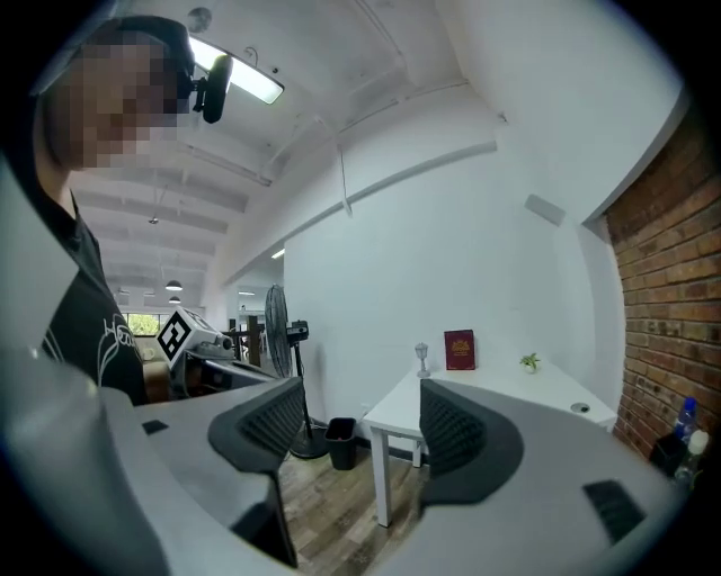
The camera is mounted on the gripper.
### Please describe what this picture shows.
The picture shows a wide-angle view past two gripper jaws of a room with a white table holding a few small items, a standing fan, a brick wall section and a person at the left.

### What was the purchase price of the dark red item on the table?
The photo cannot show its price.

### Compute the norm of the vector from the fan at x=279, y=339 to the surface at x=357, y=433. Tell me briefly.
About 3.3 ft apart.

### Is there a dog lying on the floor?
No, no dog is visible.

